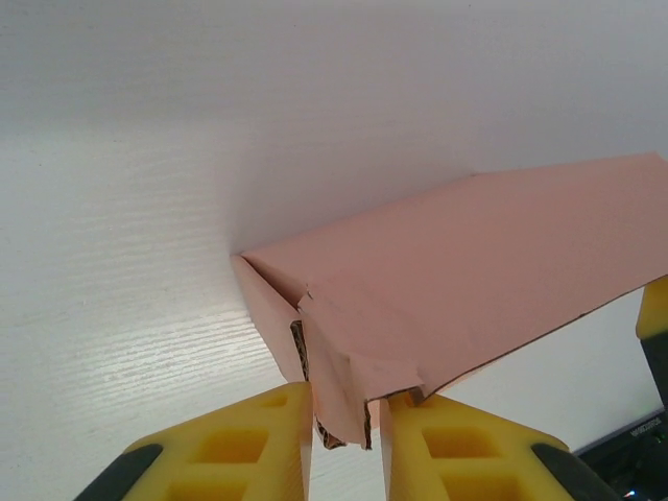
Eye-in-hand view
Query: Camera-to-spot at pixel (438, 148) range?
Result: 0.224 metres.
Query: How far is the spot at pixel (357, 335) from me, looking through this camera?
Result: 0.081 metres.
Query: From the camera, how far is the spot at pixel (45, 271)?
Result: 0.163 metres.
Query: Along the viewing direction, how far away is the spot at pixel (450, 425)?
Result: 0.070 metres.
Query: At what distance from the camera does the spot at pixel (52, 184) appear?
Result: 0.157 metres.
Query: Is it the spot at pixel (566, 54) or the spot at pixel (405, 317) that's closer to the camera?
Result: The spot at pixel (405, 317).
Query: Work out how far the spot at pixel (45, 271) is from the spot at pixel (357, 335).
Result: 0.145 metres.
Query: Distance between the spot at pixel (52, 184) and the spot at pixel (566, 54) please
Result: 0.280 metres.
